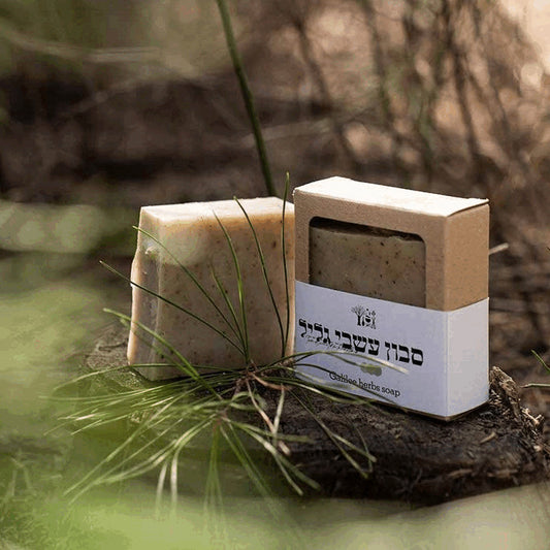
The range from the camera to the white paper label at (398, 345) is 69 cm.
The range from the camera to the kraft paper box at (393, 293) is 69 cm.
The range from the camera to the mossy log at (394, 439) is 68 cm.
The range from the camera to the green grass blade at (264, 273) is 73 cm.
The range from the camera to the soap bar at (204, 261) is 73 cm.
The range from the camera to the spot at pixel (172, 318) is 73 cm.
